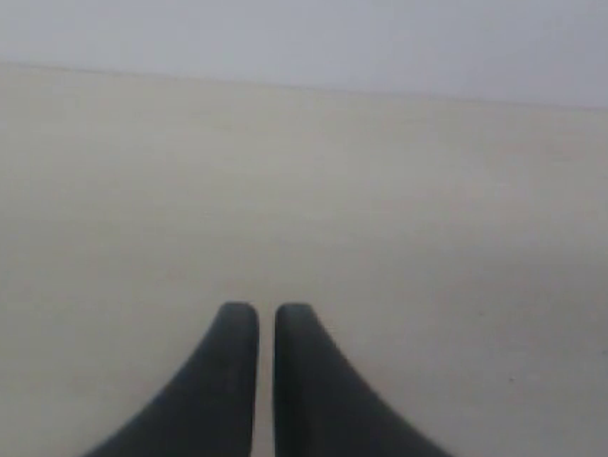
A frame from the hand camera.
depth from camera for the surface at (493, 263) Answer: Around 45.5 cm.
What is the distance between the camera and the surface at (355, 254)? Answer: Around 45.7 cm.
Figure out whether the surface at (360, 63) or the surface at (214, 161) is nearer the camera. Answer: The surface at (214, 161).
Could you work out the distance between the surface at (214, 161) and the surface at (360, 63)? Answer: Around 20.9 cm.
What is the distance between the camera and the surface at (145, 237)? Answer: Around 46.7 cm.
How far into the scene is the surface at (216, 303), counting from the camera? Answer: Around 41.7 cm.
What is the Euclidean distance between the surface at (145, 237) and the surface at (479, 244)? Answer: Around 22.3 cm.
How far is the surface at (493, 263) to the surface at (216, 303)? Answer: Around 17.9 cm.
